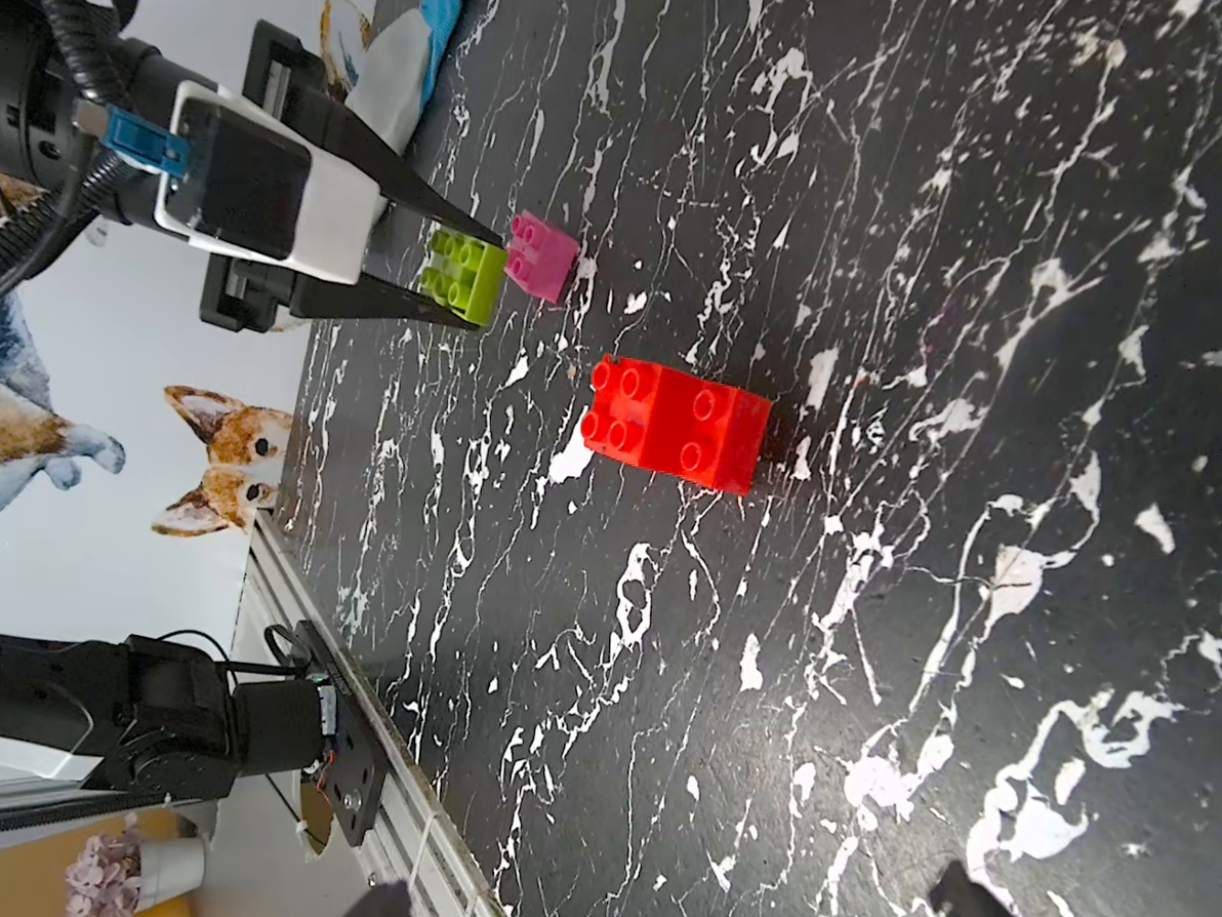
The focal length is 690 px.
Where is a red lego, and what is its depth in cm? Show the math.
Position in the image: (675, 424)
Edge pixels: (595, 400), (758, 448)
Apparent size = sqrt((758 - 595)**2 + (448 - 400)**2) = 170 px
Real size ~ 5.8 cm
Distance from the camera = focal length * real size / apparent size = 690 * 5.8 / 170 = 23.5 cm
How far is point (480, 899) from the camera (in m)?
0.372
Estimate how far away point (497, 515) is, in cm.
39.3
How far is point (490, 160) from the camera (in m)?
0.437
